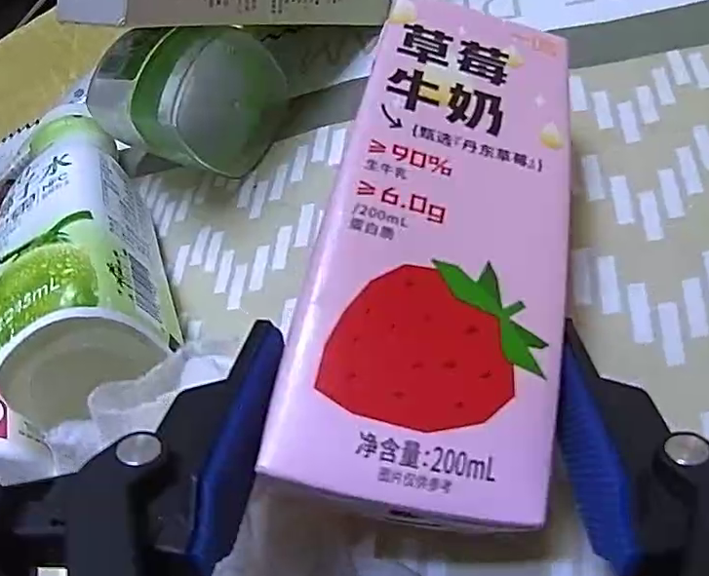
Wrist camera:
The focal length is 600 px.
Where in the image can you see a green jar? x=192, y=98
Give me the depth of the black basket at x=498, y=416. I don't see the black basket anywhere in the frame.
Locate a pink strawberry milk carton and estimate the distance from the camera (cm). x=436, y=249, 11.6cm
